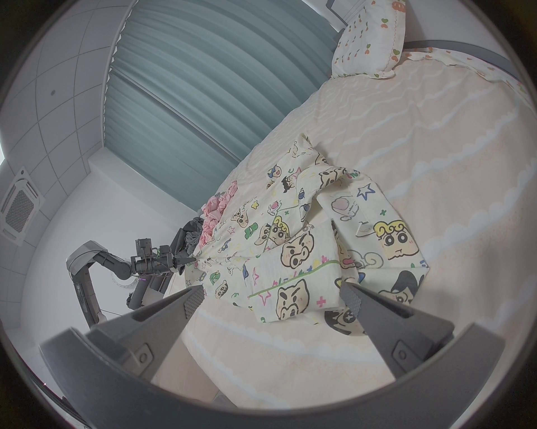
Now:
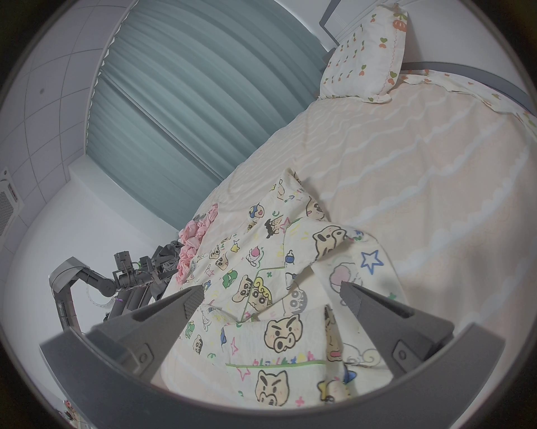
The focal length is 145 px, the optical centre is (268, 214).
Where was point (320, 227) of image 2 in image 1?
[325, 168]
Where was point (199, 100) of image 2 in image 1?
[214, 86]
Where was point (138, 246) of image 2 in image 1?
[160, 229]
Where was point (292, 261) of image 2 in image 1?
[303, 196]
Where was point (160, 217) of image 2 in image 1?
[180, 201]
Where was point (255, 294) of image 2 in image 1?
[275, 230]
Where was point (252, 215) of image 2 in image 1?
[271, 175]
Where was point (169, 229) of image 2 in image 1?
[189, 211]
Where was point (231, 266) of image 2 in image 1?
[251, 222]
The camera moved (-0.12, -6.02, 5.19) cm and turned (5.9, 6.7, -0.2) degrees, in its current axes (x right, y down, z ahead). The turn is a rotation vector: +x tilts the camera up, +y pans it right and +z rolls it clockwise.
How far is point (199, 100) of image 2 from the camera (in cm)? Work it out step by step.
Match in image 1: (214, 86)
Lens distortion: too large to triangulate
Depth ≈ 108.4 cm
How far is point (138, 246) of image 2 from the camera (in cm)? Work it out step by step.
Match in image 1: (160, 229)
Lens distortion: too large to triangulate
Depth ≈ 188.9 cm
